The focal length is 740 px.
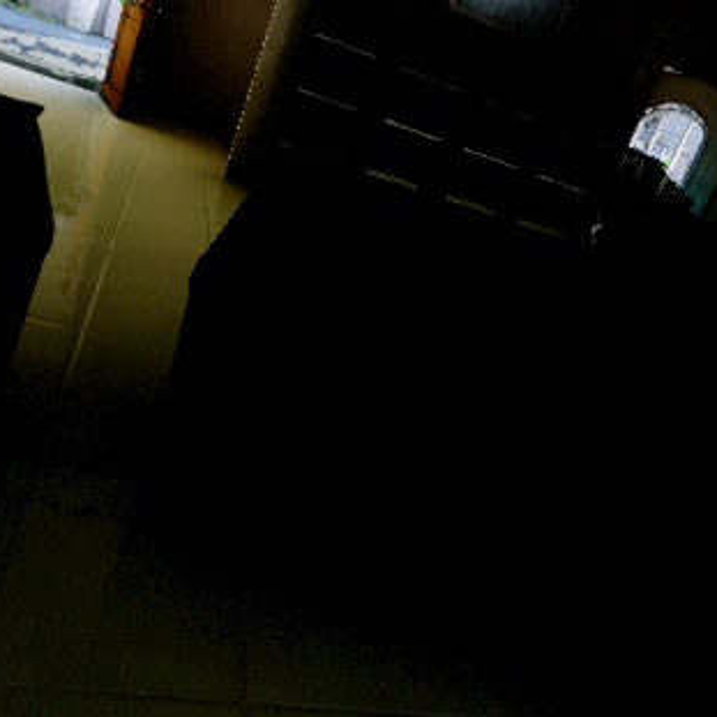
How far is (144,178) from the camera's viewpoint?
4.89m

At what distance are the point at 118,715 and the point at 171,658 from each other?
17 centimetres

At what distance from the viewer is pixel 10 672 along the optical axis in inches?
55.0

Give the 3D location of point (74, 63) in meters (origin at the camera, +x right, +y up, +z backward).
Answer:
(-4.43, 4.67, -11.28)

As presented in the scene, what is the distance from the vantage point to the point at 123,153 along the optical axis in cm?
535

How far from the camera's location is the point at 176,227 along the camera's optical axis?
164 inches

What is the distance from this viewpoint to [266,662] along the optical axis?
162 centimetres

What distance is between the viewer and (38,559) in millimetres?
1650

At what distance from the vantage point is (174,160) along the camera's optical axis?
5.74 meters

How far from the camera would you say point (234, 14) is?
7178mm

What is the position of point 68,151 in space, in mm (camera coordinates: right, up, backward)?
(-1929, 1404, -4851)

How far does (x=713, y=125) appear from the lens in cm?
1046

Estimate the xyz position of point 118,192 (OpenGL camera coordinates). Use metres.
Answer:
(-1.43, 1.02, -4.39)
